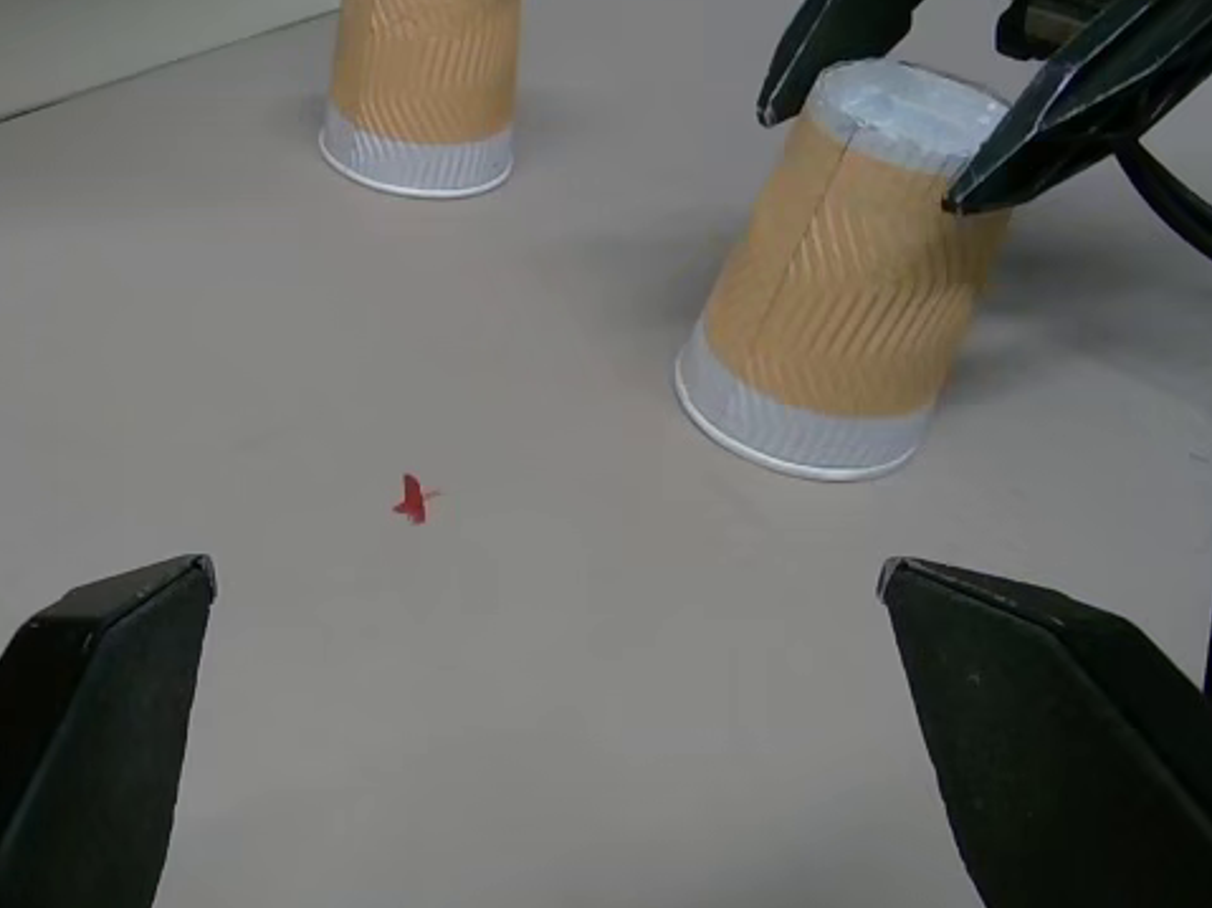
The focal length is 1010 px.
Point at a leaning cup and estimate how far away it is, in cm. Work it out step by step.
Position in the image: (841, 302)
Edge pixels: (766, 465), (953, 78)
Size in pixels = √((953 − 766)² + (465 − 78)²) = 430 px
True size ≈ 9.7 cm
Distance = focal length × true size ÷ size in pixels = 1010 × 9.7 ÷ 430 = 22.8 cm
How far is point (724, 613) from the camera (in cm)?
21.1
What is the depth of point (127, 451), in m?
0.23
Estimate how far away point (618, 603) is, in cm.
21.0
